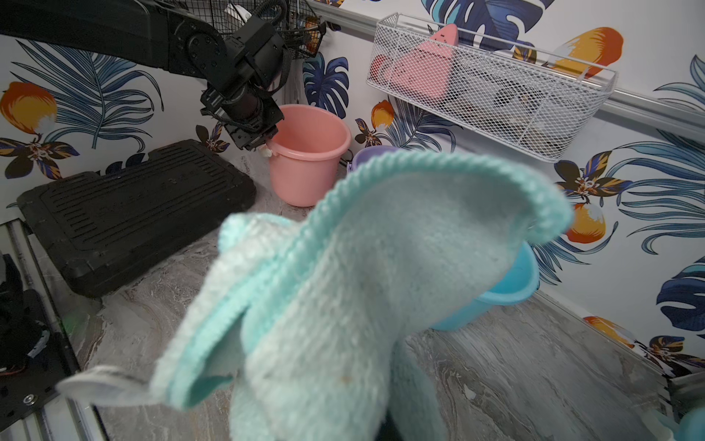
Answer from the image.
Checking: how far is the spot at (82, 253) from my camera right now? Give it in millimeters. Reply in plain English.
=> Somewhere near 422 mm.
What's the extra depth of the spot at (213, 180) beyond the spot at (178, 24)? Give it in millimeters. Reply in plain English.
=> It's 329 mm deeper.
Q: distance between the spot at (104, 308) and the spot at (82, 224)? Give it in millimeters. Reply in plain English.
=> Just about 159 mm.
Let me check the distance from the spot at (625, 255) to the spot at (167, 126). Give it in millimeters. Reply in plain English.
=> Looks like 1078 mm.
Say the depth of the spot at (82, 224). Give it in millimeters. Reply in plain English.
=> Somewhere near 465 mm.
